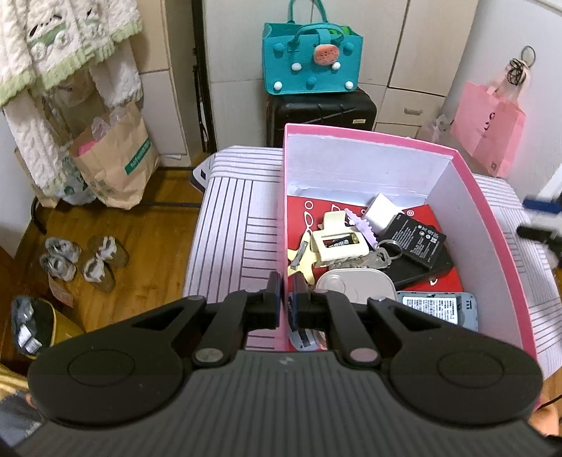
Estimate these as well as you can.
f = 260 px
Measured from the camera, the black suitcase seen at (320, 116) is 76.0 centimeters away.
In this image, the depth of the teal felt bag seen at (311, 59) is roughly 64.4 centimeters.
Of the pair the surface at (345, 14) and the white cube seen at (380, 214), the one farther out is the surface at (345, 14).
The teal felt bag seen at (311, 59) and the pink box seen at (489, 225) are 67.0 centimeters apart.
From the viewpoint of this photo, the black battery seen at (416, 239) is 25.2 centimeters away.
